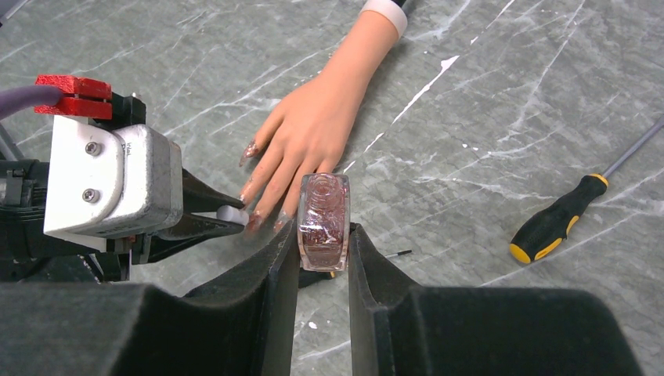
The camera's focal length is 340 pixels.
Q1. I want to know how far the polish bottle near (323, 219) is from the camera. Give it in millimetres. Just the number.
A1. 131

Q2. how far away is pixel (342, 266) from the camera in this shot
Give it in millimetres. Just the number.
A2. 144

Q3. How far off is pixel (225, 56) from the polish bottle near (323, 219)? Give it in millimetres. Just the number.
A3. 342

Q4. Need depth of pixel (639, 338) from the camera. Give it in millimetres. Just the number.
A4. 278

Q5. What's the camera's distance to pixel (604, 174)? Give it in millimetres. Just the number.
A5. 306

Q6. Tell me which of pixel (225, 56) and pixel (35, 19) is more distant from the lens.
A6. pixel (35, 19)

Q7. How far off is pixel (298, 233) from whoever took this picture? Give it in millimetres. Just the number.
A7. 130

